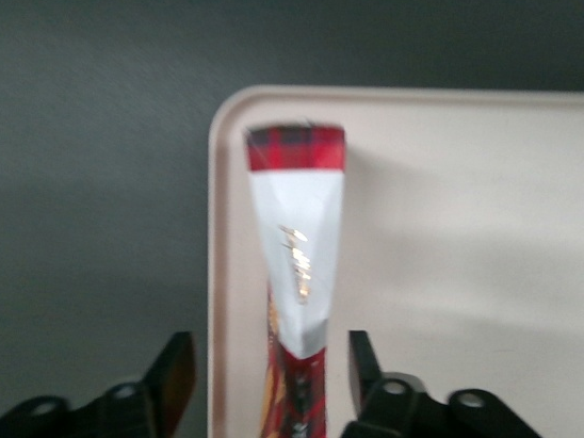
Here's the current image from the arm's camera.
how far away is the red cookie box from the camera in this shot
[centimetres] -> It's about 15.3 cm away.
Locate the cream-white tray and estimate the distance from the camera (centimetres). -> [485, 272], 26.6 cm
